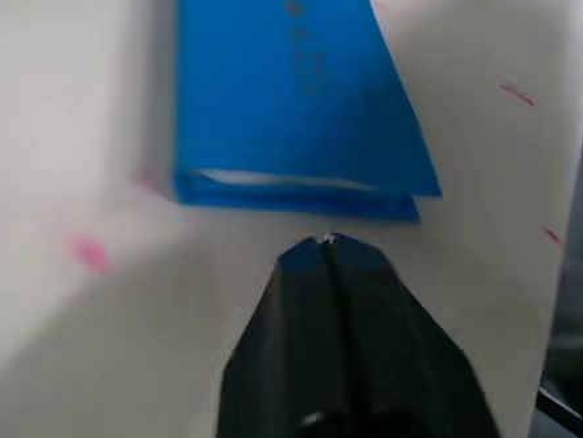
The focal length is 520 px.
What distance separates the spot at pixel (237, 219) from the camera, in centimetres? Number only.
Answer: 15.2
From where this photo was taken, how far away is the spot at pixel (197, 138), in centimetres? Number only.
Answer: 14.8
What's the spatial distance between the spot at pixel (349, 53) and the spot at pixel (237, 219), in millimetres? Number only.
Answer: 83
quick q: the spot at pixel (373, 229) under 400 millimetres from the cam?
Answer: yes
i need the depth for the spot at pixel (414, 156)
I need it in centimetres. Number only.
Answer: 17.1
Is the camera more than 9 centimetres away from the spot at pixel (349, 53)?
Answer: yes
